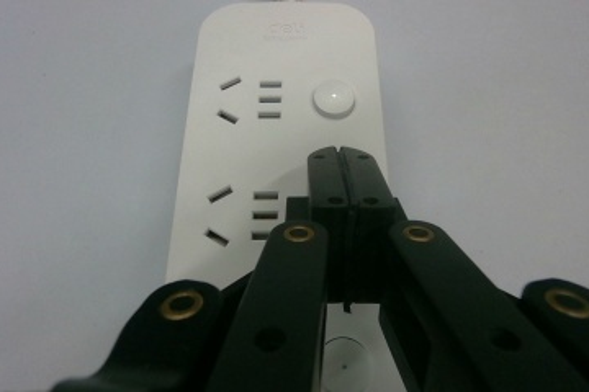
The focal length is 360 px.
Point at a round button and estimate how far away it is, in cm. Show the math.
Pixel: (332, 100)
Endpoints: (313, 98), (354, 98)
Size in pixels = 354 − 313 = 41 px
Real size ≈ 1.5 cm
Depth = focal length × real size / size in pixels = 360 × 1.5 / 41 = 13.2 cm
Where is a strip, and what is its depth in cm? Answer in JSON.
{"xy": [287, 123], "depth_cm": 12.5}
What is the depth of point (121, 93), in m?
0.164
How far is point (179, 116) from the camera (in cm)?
15.9
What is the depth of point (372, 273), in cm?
8.1
